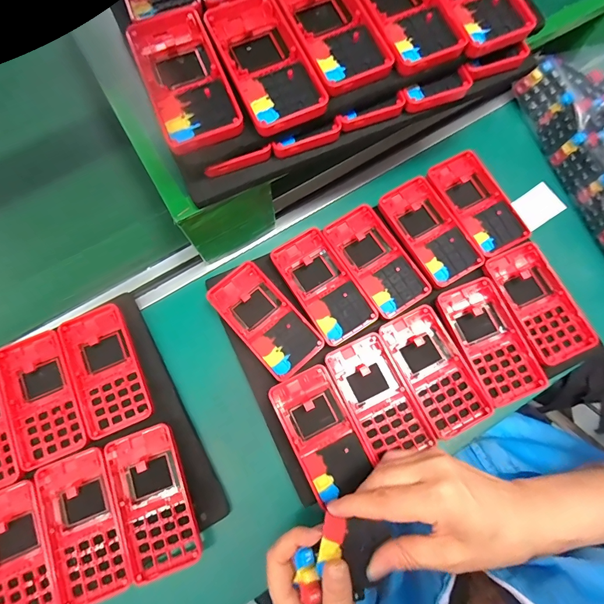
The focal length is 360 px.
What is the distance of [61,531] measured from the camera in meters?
0.317

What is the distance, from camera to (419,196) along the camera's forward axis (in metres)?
0.416

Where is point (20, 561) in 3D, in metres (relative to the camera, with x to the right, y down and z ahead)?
(-0.248, 0.229, 0.313)

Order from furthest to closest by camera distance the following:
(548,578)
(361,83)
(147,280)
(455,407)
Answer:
1. (147,280)
2. (455,407)
3. (361,83)
4. (548,578)

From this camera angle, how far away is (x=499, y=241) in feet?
1.321

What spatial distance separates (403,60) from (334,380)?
28.3 cm

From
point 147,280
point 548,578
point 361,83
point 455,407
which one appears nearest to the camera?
point 548,578

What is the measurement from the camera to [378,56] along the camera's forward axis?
0.306 m

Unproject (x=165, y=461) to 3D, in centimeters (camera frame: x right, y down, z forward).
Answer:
(-13.0, 15.2, 34.2)

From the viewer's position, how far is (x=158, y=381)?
14.20 inches

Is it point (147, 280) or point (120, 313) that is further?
point (147, 280)

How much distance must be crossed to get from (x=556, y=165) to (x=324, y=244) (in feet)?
0.981

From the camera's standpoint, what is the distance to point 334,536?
0.272 metres

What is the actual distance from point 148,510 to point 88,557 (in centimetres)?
6.6

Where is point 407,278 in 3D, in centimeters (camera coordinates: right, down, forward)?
(11.2, -2.5, 38.8)

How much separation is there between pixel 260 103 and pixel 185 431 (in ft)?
0.980

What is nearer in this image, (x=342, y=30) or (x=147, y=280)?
(x=342, y=30)

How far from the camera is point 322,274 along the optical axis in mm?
398

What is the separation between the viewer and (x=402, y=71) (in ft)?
1.013

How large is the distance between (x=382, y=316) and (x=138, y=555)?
31.4 centimetres

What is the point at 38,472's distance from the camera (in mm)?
326

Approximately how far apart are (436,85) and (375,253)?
16.3cm
